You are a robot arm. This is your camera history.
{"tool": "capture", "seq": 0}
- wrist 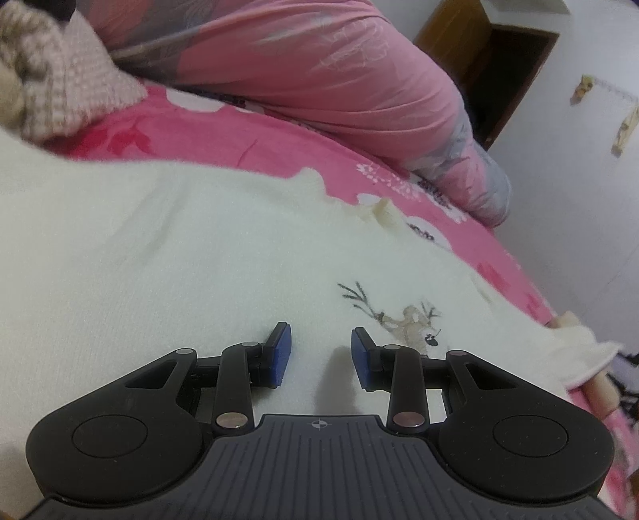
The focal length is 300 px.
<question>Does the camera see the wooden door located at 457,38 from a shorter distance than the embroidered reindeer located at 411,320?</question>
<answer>no</answer>
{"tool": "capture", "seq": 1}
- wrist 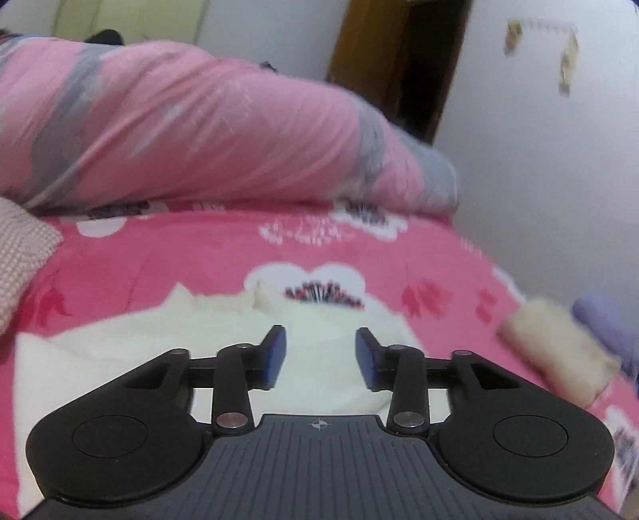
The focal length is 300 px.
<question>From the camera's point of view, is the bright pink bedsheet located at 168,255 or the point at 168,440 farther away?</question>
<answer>bright pink bedsheet located at 168,255</answer>
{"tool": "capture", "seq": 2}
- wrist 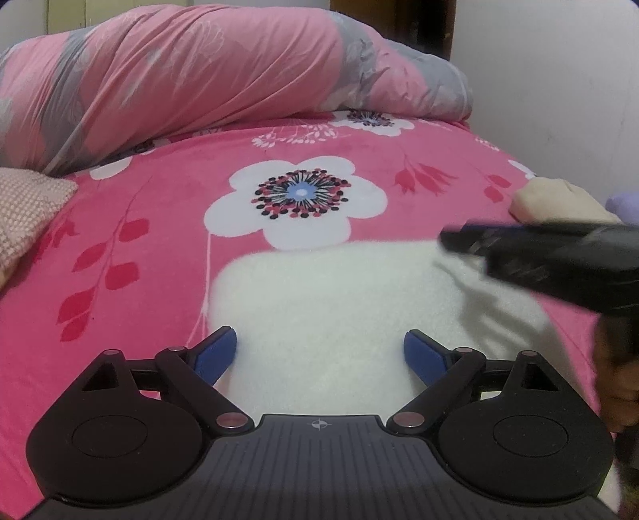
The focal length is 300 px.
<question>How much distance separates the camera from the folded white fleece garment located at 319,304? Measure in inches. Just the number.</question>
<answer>6.7</answer>
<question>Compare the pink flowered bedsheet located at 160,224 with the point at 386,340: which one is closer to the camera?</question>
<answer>point at 386,340</answer>
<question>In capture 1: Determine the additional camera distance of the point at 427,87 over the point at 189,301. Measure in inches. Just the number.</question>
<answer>56.9</answer>
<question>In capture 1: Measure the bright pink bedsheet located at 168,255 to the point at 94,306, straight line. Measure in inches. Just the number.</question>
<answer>5.6</answer>
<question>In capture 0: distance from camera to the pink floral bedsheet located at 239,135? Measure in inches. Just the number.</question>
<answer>14.3</answer>
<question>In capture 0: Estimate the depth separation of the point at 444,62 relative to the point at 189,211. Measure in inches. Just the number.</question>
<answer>63.8</answer>
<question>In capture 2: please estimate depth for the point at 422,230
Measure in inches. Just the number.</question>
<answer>14.1</answer>
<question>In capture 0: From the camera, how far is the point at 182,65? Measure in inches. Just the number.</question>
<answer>14.2</answer>
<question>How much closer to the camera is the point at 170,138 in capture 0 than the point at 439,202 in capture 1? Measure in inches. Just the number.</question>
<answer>24.5</answer>
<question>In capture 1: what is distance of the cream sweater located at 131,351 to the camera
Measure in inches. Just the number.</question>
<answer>9.3</answer>
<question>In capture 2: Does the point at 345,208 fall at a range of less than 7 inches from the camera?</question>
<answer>no</answer>
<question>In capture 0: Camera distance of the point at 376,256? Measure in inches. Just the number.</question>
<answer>10.4</answer>
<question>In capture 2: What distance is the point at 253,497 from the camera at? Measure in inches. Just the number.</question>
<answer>1.6</answer>
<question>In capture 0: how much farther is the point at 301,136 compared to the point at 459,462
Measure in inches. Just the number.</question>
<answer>17.0</answer>
